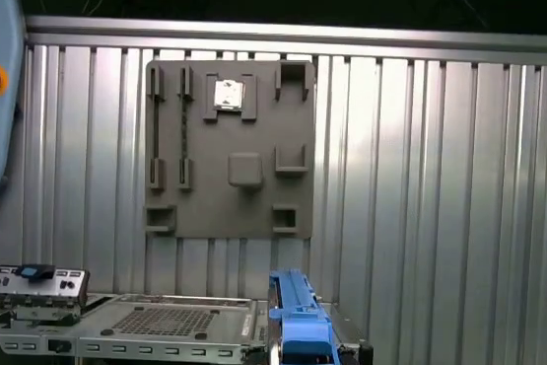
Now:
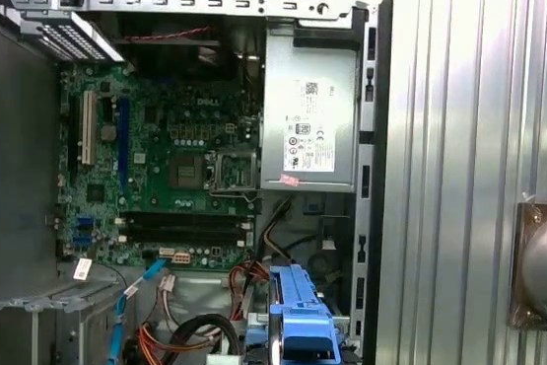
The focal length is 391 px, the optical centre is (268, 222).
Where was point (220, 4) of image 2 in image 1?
[203, 353]
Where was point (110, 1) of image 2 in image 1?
[96, 348]
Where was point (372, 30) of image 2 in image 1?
out of view
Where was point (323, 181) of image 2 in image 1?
out of view
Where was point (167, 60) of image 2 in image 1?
hidden
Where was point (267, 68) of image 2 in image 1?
out of view
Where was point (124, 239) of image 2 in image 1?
out of view
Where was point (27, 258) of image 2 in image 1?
out of view
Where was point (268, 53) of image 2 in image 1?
out of view
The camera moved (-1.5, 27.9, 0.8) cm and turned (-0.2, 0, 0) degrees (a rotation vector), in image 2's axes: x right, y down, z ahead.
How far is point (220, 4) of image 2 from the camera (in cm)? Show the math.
Match in image 1: (203, 353)
Lens distortion: small
Corrected for the turn = (203, 353) rotated by (0.2, 0, 0) degrees = (203, 351)
Parallax in y = 351 - 4 = 347 px
Pixels from centre = 351 - 222 = 129 px
Depth = (focal length * move down - pixels from centre * move ahead) / parallax = (391 * 27.9 - 129 * 0.8) / 347 = (10908.9 - 103.2) / 347 = 10805.7 / 347 = 31.1 cm
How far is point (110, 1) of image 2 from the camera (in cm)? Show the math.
Match in image 1: (96, 348)
Lens distortion: small
Corrected for the turn = (96, 348) rotated by (0.2, 0, 0) degrees = (96, 346)
Parallax in y = 346 - 1 = 345 px
Pixels from centre = 346 - 222 = 124 px
Depth = (focal length * move down - pixels from centre * move ahead) / parallax = (391 * 27.9 - 124 * 0.8) / 345 = (10908.9 - 99.2) / 345 = 10809.7 / 345 = 31.3 cm
